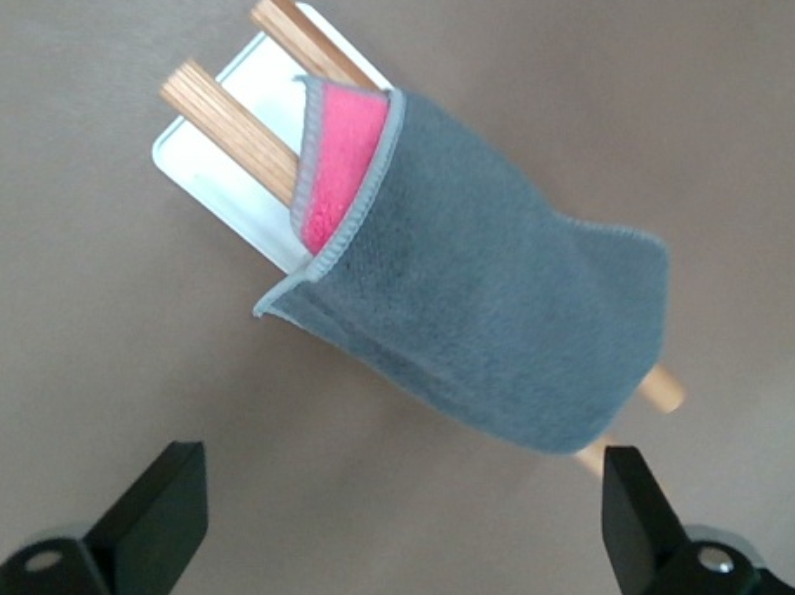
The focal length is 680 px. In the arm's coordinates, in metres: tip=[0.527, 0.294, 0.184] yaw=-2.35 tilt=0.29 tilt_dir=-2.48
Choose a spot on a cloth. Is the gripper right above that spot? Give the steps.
Cloth: pixel (516, 314)
Going straight down, the gripper lands at: (349, 338)
Error right in the image ≈ 0.055 m
Error up in the image ≈ 0.014 m
Image right, in the arm's axes = (cos(yaw), sin(yaw)) = (cos(-2.35), sin(-2.35)) = (-0.703, -0.711)
Image up, in the arm's axes = (-sin(yaw), cos(yaw)) = (0.711, -0.703)
Move = error right × image right + error up × image up = 0.055 × (-0.703, -0.711) + 0.014 × (0.711, -0.703) = (-0.029, -0.049) m
New position = tip + move = (0.527, 0.294) + (-0.029, -0.049) = (0.498, 0.245) m
Length of the move = √((-0.029)² + (-0.049)²) = 0.057 m
Lined up (within 0.02 m)? 0.057 ≥ 0.02, so no
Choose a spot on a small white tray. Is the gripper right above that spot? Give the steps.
Small white tray: pixel (257, 77)
Going straight down, the gripper lands at: (349, 338)
Error right in the image ≈ -0.028 m
Error up in the image ≈ 0.106 m
Image right, in the arm's axes = (cos(yaw), sin(yaw)) = (cos(-2.35), sin(-2.35)) = (-0.703, -0.711)
Image up, in the arm's axes = (-sin(yaw), cos(yaw)) = (0.711, -0.703)
Move = error right × image right + error up × image up = -0.028 × (-0.703, -0.711) + 0.106 × (0.711, -0.703) = (0.095, -0.055) m
New position = tip + move = (0.527, 0.294) + (0.095, -0.055) = (0.622, 0.239) m
Length of the move = √(0.095² + (-0.055)²) = 0.110 m
Lined up (within 0.02 m)? 0.110 ≥ 0.02, so no
